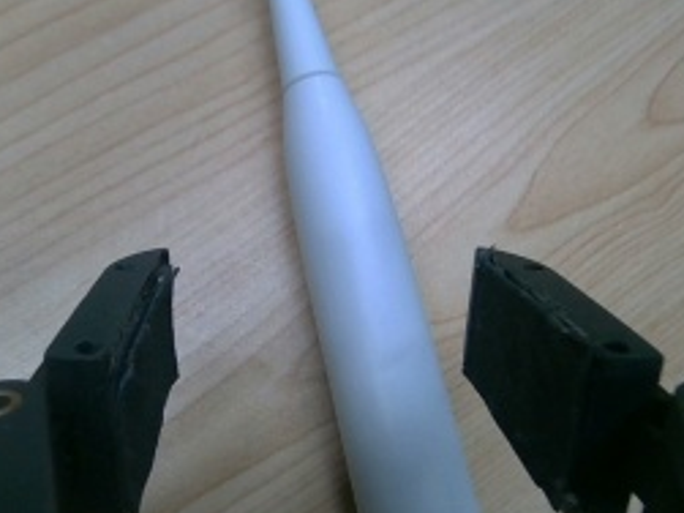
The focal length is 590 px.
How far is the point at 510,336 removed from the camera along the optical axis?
0.091 metres

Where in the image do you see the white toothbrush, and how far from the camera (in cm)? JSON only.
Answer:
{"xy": [355, 328], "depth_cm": 13.1}

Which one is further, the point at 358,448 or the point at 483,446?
the point at 483,446

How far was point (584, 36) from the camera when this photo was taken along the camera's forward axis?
0.188 meters

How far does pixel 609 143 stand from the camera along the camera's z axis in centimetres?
17.8

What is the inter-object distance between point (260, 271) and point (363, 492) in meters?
0.057

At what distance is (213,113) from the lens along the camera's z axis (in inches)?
6.28

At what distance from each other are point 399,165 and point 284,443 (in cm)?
7.9

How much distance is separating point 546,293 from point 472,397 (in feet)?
0.227

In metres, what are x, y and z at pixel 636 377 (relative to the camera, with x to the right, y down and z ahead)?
(0.034, 0.014, 0.074)

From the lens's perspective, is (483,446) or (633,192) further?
(633,192)

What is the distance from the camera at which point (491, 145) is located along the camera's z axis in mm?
171

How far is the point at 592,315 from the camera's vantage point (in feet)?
0.269

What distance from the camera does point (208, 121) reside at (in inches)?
6.25

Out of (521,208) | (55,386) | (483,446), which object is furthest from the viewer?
(521,208)

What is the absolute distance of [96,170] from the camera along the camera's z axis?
0.490 ft

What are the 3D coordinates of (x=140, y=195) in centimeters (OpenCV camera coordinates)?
(-5.3, -1.6, 14.9)
